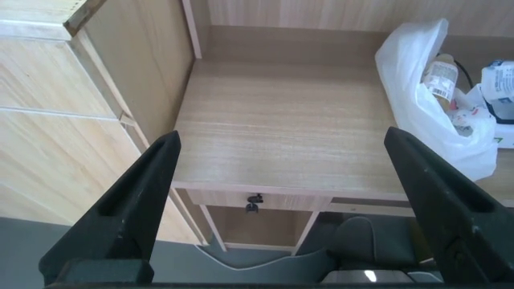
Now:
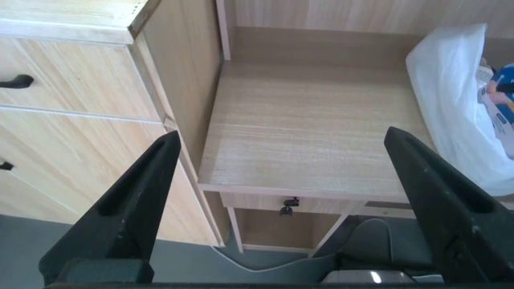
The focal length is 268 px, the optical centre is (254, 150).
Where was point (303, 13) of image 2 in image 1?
[276, 11]
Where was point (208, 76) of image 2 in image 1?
[176, 74]
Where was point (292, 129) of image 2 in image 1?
[258, 126]
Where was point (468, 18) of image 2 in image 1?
[438, 17]
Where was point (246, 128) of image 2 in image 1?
[212, 125]
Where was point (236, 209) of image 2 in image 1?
[208, 207]
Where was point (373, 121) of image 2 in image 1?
[340, 118]
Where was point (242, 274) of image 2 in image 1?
[224, 273]
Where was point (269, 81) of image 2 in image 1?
[239, 79]
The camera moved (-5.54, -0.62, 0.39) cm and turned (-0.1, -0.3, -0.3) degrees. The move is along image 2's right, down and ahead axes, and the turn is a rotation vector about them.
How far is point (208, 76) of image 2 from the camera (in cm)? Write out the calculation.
Match in image 1: (176, 74)
Lens distortion: small
With the camera's turn undone = (176, 74) rotated by (0.1, 0.3, 0.3) degrees = (178, 73)
Parallax in x = 178 - 208 = -30 px
Pixels from centre = 178 - 254 = -76 px
Depth = (focal length × move right - pixels from centre × move ahead) / parallax = (268 × (-5.54) - (-76) × 0.39) / (-30) = (-1484.72 - (-29.64)) / (-30) = -1455.08 / (-30) = 48.5 cm
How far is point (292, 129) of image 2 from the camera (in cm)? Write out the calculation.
Match in image 1: (258, 126)
Lens distortion: small
With the camera's turn undone = (258, 126) rotated by (0.1, 0.3, 0.3) degrees = (260, 126)
Parallax in x = 260 - 292 = -32 px
Pixels from centre = 260 - 254 = 6 px
Depth = (focal length × move right - pixels from centre × move ahead) / parallax = (268 × (-5.54) - 6 × 0.39) / (-32) = (-1484.72 - 2.34) / (-32) = -1487.06 / (-32) = 46.5 cm
